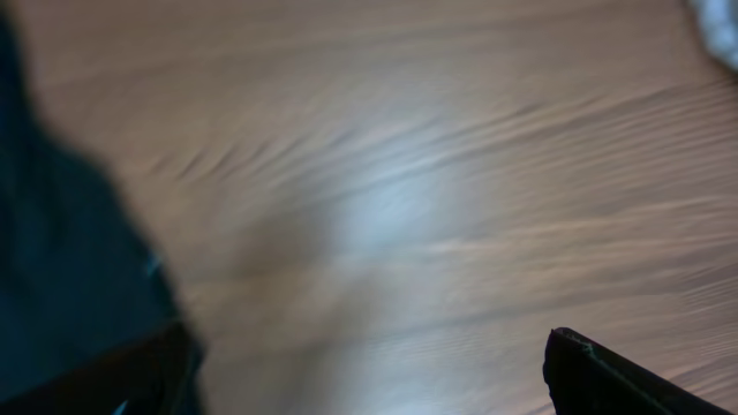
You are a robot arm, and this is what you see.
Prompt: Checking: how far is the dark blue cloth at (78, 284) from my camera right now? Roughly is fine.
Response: Estimated at 12 in.

